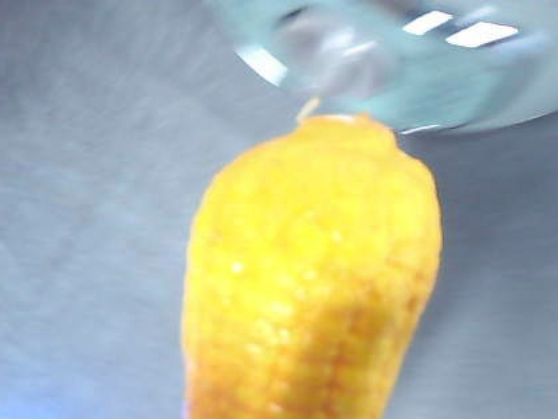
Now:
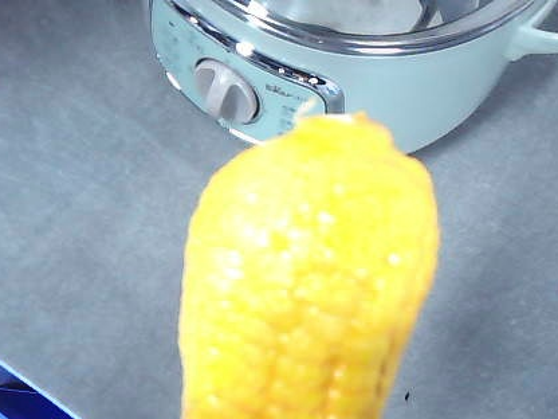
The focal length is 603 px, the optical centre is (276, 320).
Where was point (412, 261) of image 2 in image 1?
moved
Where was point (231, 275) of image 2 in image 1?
moved
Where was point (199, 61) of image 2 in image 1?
[293, 12]
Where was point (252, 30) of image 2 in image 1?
out of view
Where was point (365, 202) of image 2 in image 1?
moved
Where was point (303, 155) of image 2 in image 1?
moved
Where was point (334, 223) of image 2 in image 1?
moved
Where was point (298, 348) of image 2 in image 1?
moved
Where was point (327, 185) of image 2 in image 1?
moved
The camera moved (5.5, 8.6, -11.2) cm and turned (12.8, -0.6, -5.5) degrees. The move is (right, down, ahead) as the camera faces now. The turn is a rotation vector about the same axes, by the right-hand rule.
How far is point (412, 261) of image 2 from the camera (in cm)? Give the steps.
Match in image 1: it moved, so can't triangulate
Estimated depth ≈ 9.2 cm
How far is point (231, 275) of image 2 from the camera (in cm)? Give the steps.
Match in image 1: it moved, so can't triangulate
Estimated depth ≈ 9.0 cm
